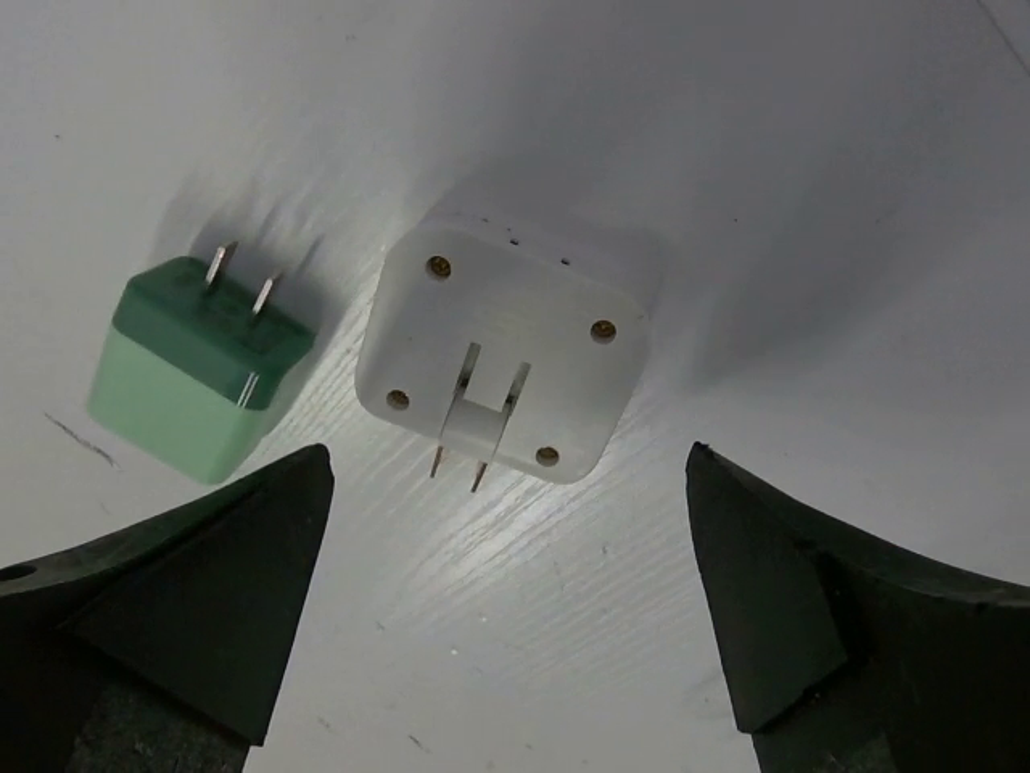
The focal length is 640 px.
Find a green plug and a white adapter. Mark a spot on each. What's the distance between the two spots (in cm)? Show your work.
Green plug: at (198, 358), depth ≈ 14.7 cm
White adapter: at (506, 345), depth ≈ 14.7 cm
Gap across the image ≈ 7.2 cm
Depth gap = 14.7 - 14.7 = 0.0 cm
Total distance = √(gap across the image² + depth gap²) = √(7.2² + 0.0²) = 7.2 cm
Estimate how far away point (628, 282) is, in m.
0.153
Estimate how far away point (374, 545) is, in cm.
20.0
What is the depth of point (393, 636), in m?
0.217
